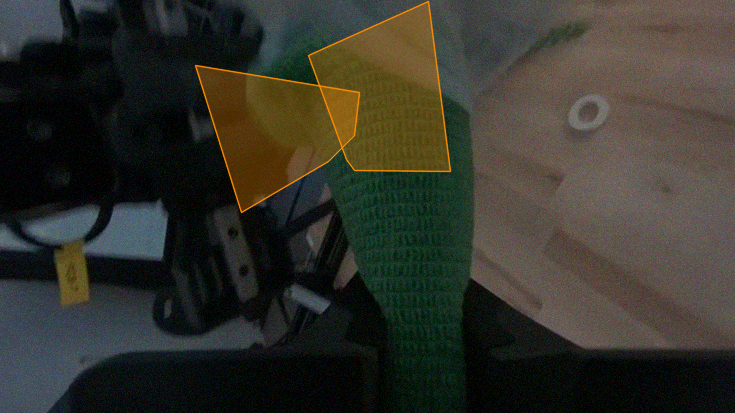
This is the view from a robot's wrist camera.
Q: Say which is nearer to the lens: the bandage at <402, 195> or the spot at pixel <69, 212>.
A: the bandage at <402, 195>
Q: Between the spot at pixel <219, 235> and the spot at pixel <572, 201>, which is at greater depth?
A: the spot at pixel <572, 201>
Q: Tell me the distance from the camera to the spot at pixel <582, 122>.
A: 394 mm
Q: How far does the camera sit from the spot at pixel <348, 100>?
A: 79 mm
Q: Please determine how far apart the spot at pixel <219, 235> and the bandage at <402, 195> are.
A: 122 mm
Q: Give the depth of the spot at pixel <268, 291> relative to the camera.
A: 189 mm
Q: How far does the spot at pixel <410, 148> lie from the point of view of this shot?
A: 75 mm
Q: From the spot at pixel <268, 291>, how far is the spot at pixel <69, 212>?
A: 89 mm
